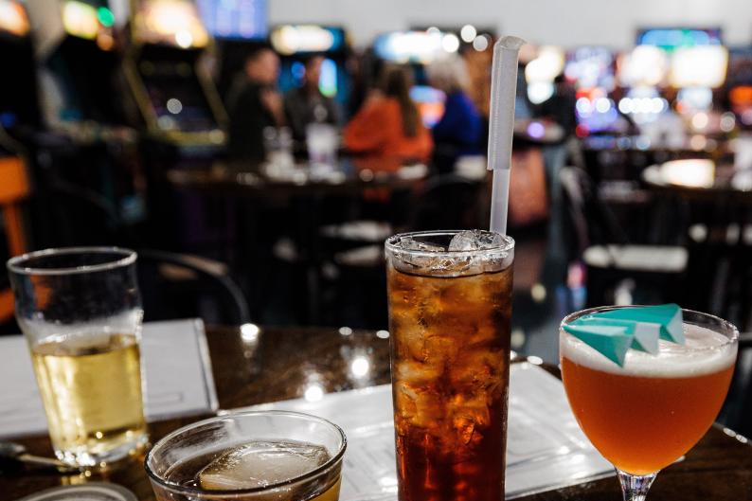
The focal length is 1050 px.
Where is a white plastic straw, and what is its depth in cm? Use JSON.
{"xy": [502, 126], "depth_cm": 48.3}
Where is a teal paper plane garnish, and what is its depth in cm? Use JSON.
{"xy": [629, 330], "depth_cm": 46.3}
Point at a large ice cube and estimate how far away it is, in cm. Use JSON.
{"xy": [261, 465], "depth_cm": 49.7}
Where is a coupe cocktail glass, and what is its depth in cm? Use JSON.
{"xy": [638, 450], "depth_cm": 49.9}
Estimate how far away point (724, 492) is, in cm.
61.4
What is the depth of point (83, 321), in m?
0.667
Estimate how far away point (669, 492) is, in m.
0.616
